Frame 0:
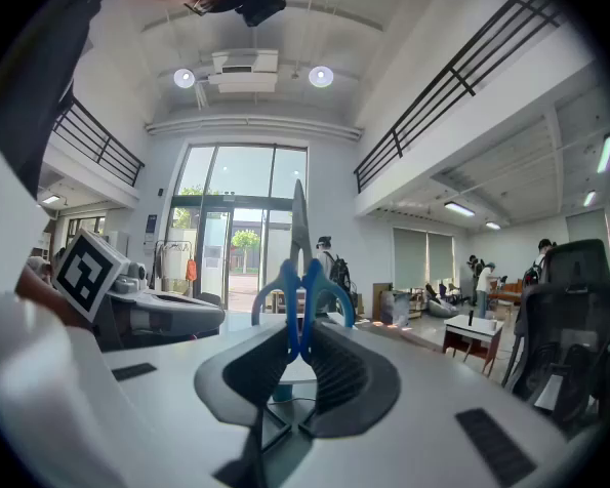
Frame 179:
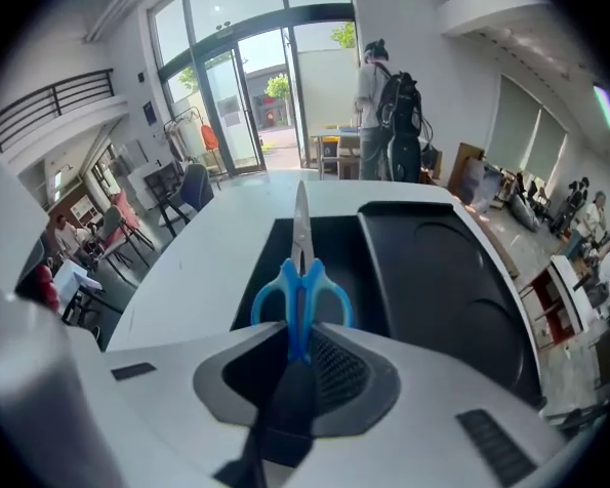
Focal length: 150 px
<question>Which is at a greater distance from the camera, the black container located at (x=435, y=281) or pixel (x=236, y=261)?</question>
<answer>Pixel (x=236, y=261).</answer>
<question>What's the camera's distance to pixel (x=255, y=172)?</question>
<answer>2.92 meters.</answer>
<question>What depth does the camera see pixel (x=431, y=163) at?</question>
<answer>1.80 meters.</answer>
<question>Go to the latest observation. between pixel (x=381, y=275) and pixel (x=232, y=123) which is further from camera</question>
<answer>Pixel (x=232, y=123).</answer>
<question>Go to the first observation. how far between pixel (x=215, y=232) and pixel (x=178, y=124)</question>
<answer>3.33 meters.</answer>
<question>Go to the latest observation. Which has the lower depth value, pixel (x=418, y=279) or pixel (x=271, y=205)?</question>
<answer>Pixel (x=418, y=279).</answer>
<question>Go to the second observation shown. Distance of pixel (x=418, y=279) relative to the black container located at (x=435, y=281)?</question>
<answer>0.02 meters.</answer>
